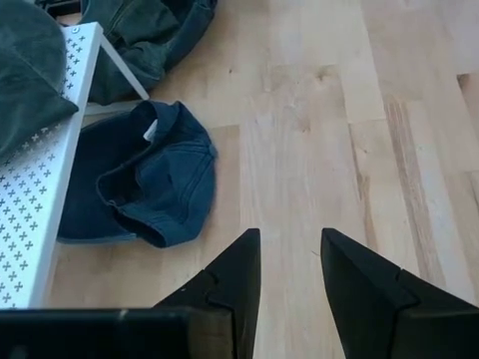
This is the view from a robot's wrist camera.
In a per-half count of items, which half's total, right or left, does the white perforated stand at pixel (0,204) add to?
Left.

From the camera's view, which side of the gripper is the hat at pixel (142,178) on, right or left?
Left.

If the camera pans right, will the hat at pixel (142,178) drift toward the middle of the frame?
No.

